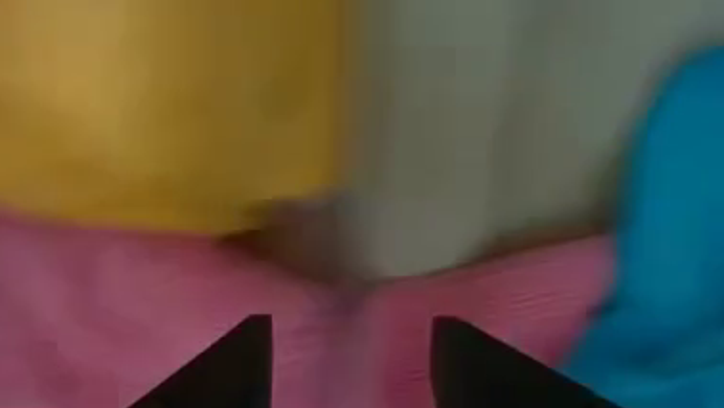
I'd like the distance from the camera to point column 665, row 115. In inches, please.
That's 7.1 inches.

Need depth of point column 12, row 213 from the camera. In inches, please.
It's 6.3 inches away.

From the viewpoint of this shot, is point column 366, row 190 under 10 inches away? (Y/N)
Y

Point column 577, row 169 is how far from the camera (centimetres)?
Point column 577, row 169 sits about 18.7 centimetres away.

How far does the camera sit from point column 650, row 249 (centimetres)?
Its depth is about 18.2 centimetres.

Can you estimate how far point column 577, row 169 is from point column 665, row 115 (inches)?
Close to 1.0 inches.

